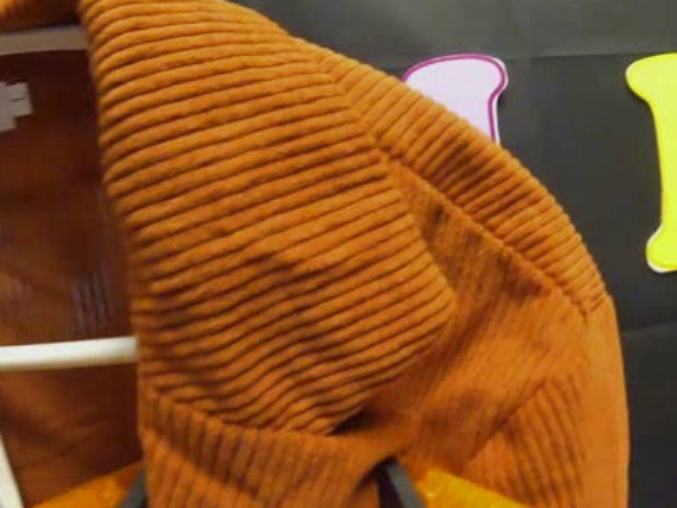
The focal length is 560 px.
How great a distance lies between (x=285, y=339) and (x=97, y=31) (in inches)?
2.83

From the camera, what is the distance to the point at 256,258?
0.288ft

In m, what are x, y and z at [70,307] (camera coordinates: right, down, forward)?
(-0.070, 0.017, 0.130)

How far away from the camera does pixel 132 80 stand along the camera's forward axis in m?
0.08

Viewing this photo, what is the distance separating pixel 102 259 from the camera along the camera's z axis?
0.13 meters

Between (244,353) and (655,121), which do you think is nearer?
(244,353)

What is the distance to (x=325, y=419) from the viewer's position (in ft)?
0.32

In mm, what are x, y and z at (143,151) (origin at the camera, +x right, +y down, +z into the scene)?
(-32, -19, 82)

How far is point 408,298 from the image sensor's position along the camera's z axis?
9.9 cm

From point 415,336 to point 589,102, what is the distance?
570 millimetres

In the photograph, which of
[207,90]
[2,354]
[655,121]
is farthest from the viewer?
[655,121]

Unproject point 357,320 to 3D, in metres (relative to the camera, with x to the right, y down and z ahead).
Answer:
(0.004, 0.013, 0.095)

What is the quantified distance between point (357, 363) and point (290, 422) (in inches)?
0.70

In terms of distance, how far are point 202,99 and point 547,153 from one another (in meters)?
0.55

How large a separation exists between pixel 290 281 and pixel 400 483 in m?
0.06

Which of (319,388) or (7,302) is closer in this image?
(319,388)

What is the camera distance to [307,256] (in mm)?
91

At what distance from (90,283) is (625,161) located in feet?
1.95

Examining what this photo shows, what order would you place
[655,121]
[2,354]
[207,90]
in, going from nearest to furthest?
1. [207,90]
2. [2,354]
3. [655,121]

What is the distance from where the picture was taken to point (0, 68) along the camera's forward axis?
116 mm

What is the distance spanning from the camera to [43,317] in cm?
12.9

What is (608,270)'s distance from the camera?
0.56 metres

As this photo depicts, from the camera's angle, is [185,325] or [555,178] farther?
[555,178]
